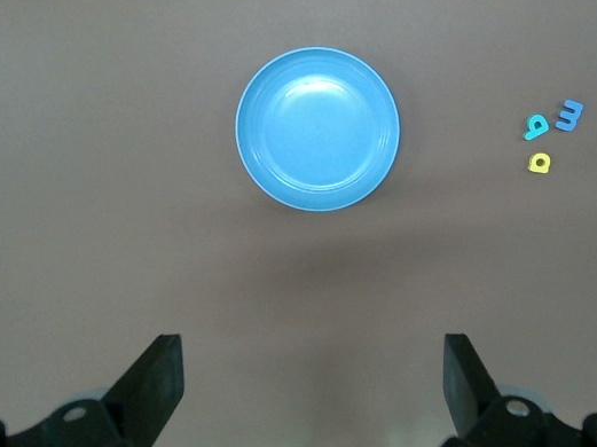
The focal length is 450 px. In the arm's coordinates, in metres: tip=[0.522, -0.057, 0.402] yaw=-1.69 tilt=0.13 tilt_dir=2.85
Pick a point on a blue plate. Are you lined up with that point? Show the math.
Blue plate: at (317, 125)
Going straight down, the gripper lands at: (341, 156)
Error right in the image ~ -0.028 m
Error up in the image ~ 0.039 m
Image right, in the arm's axes = (cos(yaw), sin(yaw)) = (cos(-1.69), sin(-1.69)) = (-0.119, -0.993)
Image up, in the arm's axes = (-sin(yaw), cos(yaw)) = (0.993, -0.119)
Move = error right * image right + error up * image up = -0.028 * (-0.119, -0.993) + 0.039 * (0.993, -0.119) = (0.042, 0.023) m
Target = tip + move = (0.522, -0.057) + (0.042, 0.023) = (0.564, -0.034) m
Distance to move = sqrt(0.042**2 + 0.023**2) = 0.048 m
Lined up (within 0.02 m)? 0.048 >= 0.02, so no
